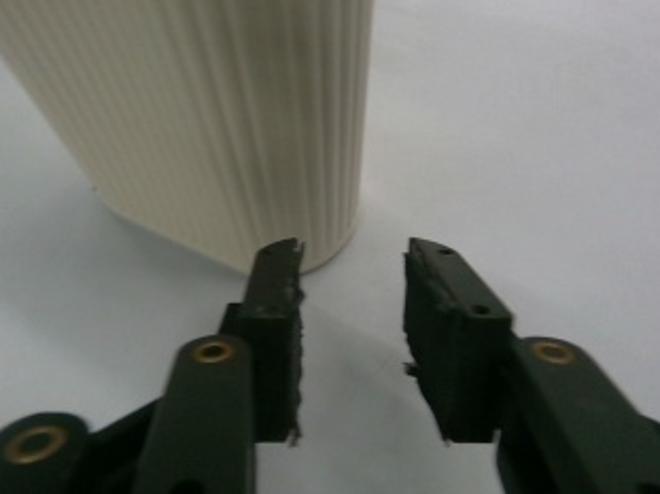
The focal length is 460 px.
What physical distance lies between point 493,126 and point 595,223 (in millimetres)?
51

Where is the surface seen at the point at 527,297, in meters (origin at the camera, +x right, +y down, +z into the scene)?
(0.060, 0.016, 0.142)

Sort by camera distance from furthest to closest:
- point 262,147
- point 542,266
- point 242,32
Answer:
point 542,266, point 262,147, point 242,32

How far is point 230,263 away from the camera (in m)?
0.141

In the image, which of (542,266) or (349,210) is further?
(542,266)

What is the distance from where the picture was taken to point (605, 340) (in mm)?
135

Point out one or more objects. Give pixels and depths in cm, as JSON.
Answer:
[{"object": "cream bottle", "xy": [215, 113], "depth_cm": 7.7}]

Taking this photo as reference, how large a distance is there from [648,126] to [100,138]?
186mm

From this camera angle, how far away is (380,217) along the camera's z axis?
158mm

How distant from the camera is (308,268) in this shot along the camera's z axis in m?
0.143

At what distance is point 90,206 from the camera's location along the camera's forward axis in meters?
0.163

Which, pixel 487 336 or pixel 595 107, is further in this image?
pixel 595 107

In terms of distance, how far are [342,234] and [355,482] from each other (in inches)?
2.66

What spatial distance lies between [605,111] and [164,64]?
0.561 feet

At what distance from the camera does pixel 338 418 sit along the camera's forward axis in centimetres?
12.5

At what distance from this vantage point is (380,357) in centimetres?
13.4

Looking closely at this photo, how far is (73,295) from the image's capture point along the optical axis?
14.6 centimetres

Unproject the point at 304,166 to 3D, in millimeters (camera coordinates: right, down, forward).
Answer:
(-5, -16, 89)
